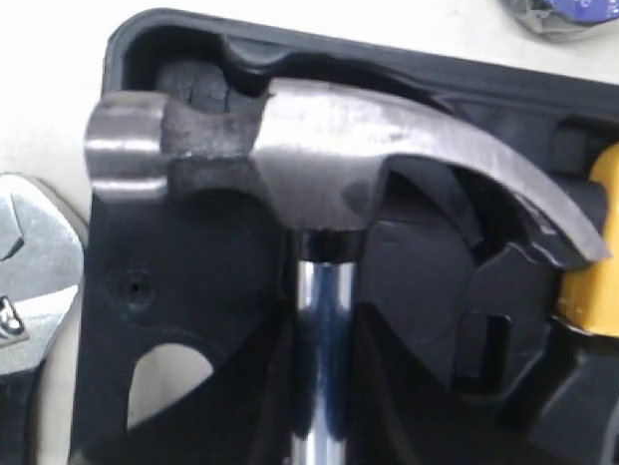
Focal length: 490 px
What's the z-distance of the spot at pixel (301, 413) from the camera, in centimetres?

10.6

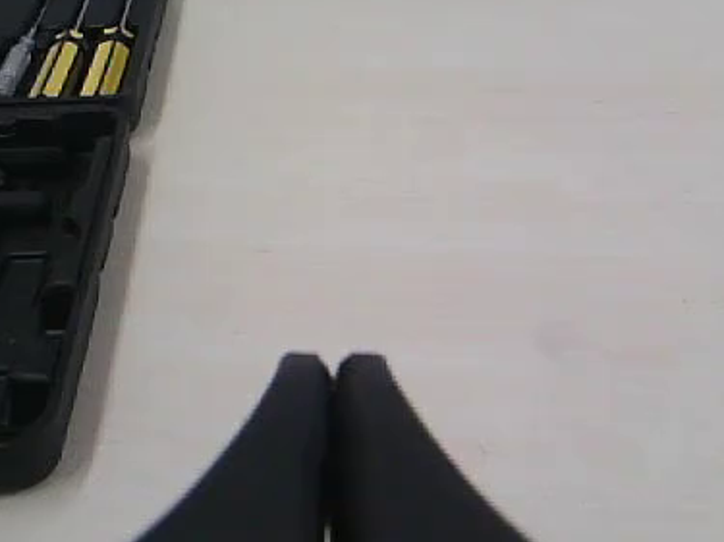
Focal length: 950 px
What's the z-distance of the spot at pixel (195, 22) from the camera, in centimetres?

56.3

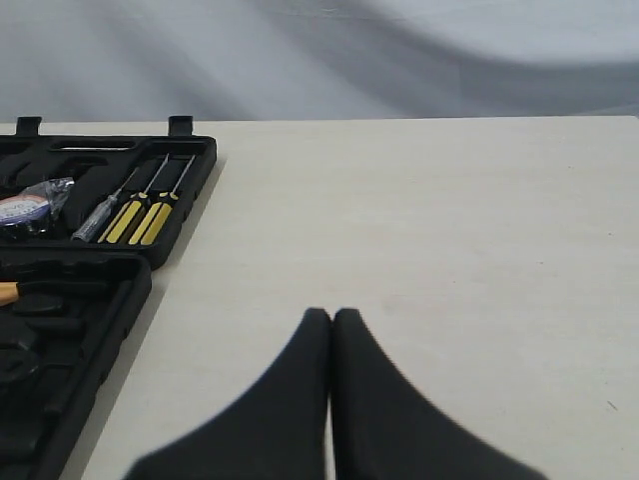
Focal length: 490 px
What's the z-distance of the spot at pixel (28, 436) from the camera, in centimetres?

25.9

